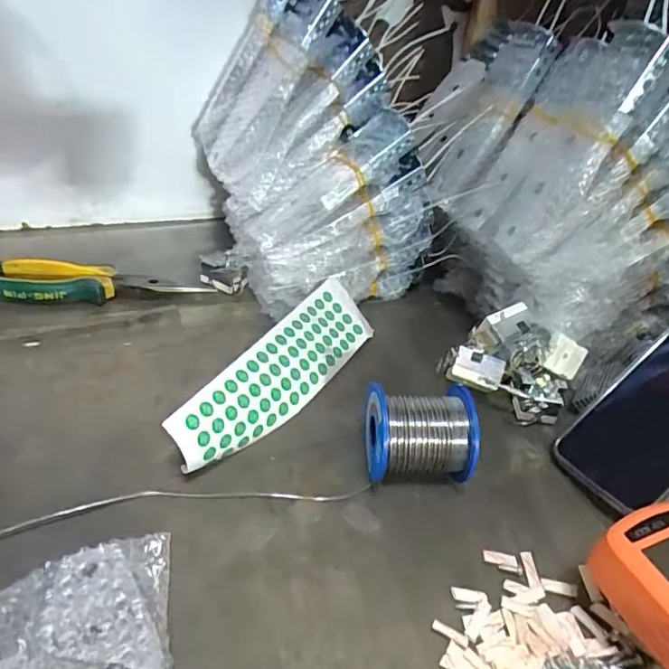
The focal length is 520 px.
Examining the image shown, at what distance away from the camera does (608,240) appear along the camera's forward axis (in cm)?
38.8

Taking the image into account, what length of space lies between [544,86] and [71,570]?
0.476 metres

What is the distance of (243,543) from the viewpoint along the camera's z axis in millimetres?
305

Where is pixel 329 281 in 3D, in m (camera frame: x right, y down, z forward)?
(-0.004, -0.047, 0.468)

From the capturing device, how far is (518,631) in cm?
27.6

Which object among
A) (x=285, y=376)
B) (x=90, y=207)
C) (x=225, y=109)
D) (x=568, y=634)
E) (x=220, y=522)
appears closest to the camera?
(x=568, y=634)

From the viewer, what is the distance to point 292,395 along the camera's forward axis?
14.99 inches

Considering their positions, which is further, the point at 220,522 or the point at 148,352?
the point at 148,352

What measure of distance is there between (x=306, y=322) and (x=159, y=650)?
246 millimetres

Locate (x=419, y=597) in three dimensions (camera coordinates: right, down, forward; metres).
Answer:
(0.047, 0.147, 0.292)

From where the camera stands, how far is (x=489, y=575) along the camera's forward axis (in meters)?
0.304

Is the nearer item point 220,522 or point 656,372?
point 220,522

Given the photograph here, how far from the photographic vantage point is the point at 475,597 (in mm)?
291

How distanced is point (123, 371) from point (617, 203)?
39.1 centimetres

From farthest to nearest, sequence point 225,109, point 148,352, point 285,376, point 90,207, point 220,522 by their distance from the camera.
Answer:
point 90,207 → point 225,109 → point 148,352 → point 285,376 → point 220,522

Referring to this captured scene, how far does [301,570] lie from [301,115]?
1.181 feet

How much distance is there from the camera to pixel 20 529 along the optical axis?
29.6 cm

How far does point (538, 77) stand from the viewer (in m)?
0.429

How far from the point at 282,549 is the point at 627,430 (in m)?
0.429

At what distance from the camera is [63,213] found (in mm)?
574

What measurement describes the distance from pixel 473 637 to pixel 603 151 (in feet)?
1.022

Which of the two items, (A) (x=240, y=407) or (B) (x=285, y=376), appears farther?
(B) (x=285, y=376)

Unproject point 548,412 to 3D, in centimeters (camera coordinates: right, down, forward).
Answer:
(16.4, 6.0, 40.2)
